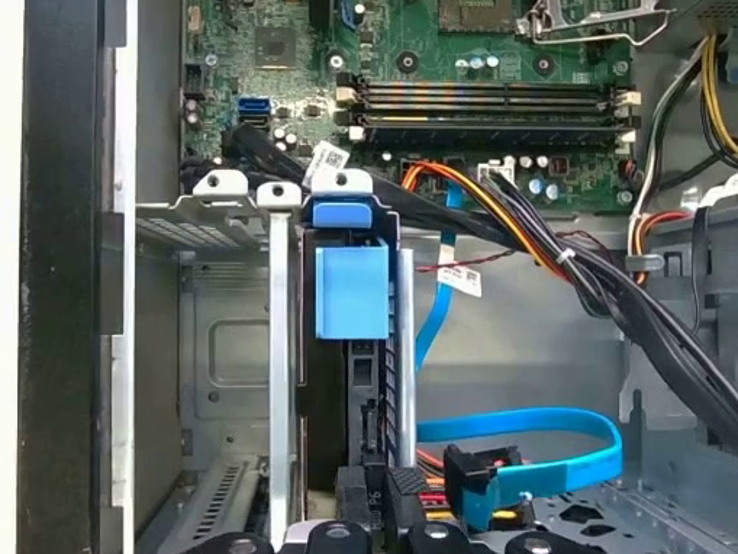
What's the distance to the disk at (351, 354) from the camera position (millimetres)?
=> 168 millimetres from the camera.
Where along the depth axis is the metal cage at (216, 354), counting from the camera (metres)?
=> The metal cage at (216, 354) sits about 0.310 metres away.
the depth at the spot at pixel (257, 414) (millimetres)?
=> Looks like 311 millimetres.
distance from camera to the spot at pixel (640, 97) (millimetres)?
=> The spot at pixel (640, 97) sits about 332 millimetres away.
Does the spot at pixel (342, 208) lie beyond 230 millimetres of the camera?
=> No
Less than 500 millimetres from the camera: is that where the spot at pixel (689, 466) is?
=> Yes
